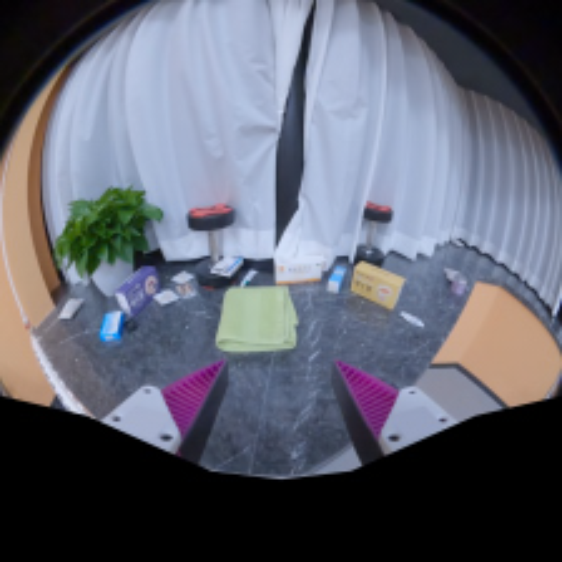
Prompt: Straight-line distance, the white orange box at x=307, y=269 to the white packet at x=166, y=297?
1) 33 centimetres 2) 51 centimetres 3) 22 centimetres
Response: 2

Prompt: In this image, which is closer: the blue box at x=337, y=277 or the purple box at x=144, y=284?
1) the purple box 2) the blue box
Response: 1

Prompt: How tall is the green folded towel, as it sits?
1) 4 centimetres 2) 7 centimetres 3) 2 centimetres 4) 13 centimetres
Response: 2

